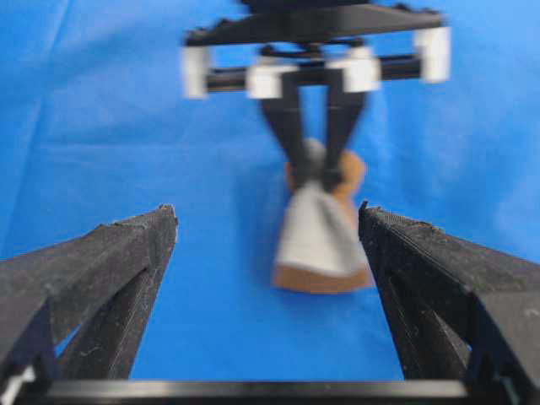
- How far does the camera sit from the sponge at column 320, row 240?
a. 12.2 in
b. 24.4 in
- a.
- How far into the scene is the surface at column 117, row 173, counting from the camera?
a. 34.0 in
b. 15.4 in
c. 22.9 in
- b.
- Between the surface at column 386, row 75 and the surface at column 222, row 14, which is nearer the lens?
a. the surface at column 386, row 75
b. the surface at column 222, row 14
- a.
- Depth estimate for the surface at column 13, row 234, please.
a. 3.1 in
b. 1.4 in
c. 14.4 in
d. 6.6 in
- c.
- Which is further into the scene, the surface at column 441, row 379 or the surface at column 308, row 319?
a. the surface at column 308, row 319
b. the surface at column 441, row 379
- a.
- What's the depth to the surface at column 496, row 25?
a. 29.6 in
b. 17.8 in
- b.
